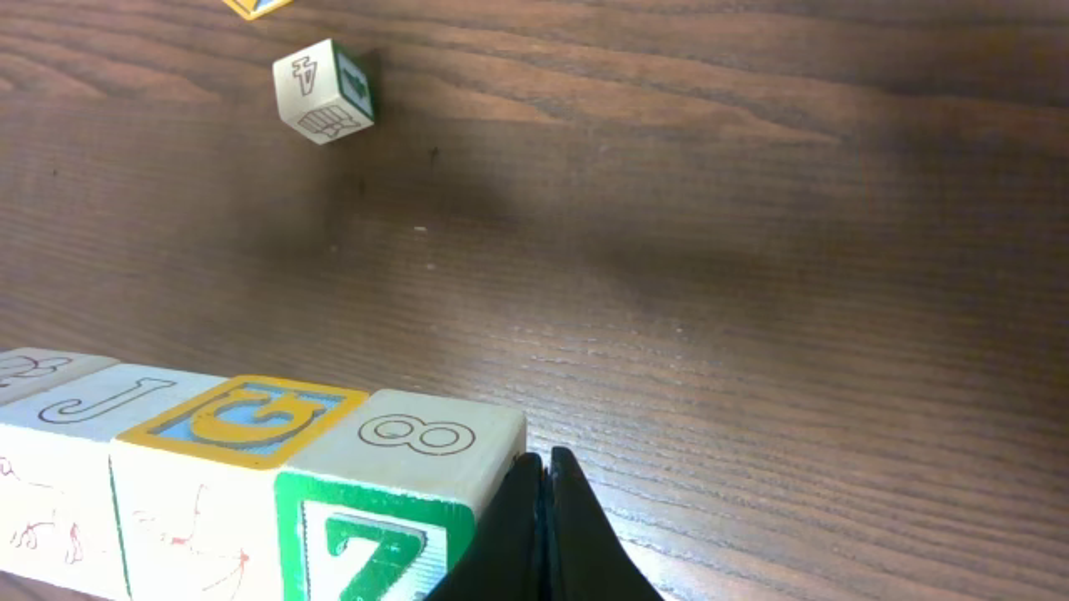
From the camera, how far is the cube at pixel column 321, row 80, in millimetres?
~225mm
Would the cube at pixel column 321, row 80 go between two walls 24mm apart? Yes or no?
no
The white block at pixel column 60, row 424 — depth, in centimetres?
~9.2cm
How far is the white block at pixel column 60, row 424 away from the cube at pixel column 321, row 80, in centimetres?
~17.4cm
